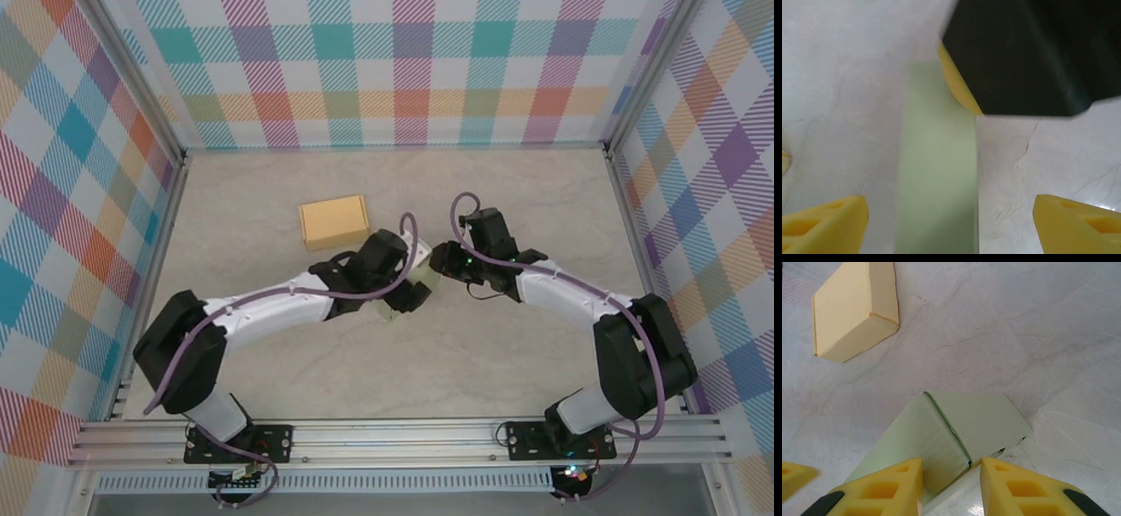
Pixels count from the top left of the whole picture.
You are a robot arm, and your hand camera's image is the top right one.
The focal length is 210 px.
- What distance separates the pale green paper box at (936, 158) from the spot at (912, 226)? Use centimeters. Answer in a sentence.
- The straight-line distance between the pale green paper box at (936, 158) and the spot at (912, 226) is 3.4 cm.
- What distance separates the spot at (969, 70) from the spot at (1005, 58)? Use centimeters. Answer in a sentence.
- The straight-line distance between the spot at (969, 70) and the spot at (1005, 58) is 1.6 cm.
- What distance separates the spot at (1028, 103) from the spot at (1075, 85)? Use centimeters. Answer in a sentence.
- The straight-line distance between the spot at (1028, 103) and the spot at (1075, 85) is 1.4 cm.
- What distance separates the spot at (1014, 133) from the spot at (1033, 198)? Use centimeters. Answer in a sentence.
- The straight-line distance between the spot at (1014, 133) and the spot at (1033, 198) is 6.4 cm.
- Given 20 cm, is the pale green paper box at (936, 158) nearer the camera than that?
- yes
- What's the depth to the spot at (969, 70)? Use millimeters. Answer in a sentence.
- Looking through the camera, the spot at (969, 70) is about 78 mm away.
